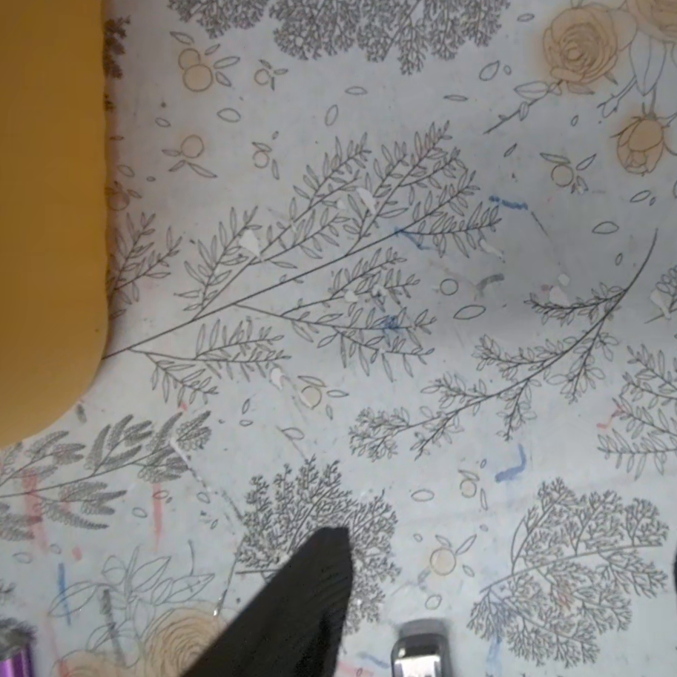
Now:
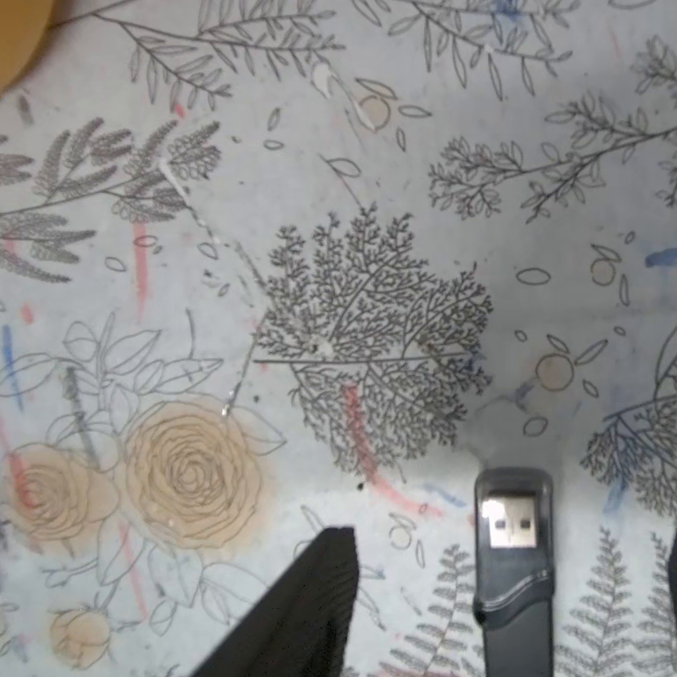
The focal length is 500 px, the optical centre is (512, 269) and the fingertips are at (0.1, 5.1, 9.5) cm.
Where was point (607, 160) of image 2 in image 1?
[463, 414]
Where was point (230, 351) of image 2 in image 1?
[219, 567]
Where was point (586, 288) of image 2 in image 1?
[458, 500]
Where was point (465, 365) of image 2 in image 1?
[381, 562]
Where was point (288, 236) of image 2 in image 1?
[257, 483]
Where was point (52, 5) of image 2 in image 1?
[103, 353]
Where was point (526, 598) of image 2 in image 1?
out of view
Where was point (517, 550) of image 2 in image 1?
out of view
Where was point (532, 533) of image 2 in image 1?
out of view
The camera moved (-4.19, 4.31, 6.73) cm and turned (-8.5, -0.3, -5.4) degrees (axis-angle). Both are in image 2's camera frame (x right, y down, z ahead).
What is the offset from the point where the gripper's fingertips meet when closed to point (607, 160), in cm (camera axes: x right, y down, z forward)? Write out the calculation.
Same point in image 1: (463, 414)
Lens distortion: small, but non-square pixels can throw off triangulation
Depth ≈ 11.6 cm
Right of the camera = (x - centre x) · depth / focal length = (607 - 512) · 11.6 / 500 = 2.2 cm
Down from the camera = (y - centre y) · depth / focal length = (160 - 269) · 11.6 / 500 = -2.5 cm
From the fingertips = (right, down, depth) - fingertips = (2.2, -2.5, 11.6) - (0.1, 5.1, 9.5) = (2.1, -7.6, 2.1) cm
Would the fingertips close on that exact spot? no
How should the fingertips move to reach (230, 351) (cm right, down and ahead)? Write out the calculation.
Same point in image 1: (219, 567)
Lens distortion: small, but non-square pixels can throw off triangulation
Depth ≈ 12.6 cm
Right of the camera ≈ -7.1 cm
Down from the camera ≈ 1.9 cm
From the fingertips = (right, down, depth) - fingertips = (-7.1, 1.9, 12.6) - (0.1, 5.1, 9.5) = (-7.2, -3.2, 3.1) cm
Would the fingertips close on that exact spot? no
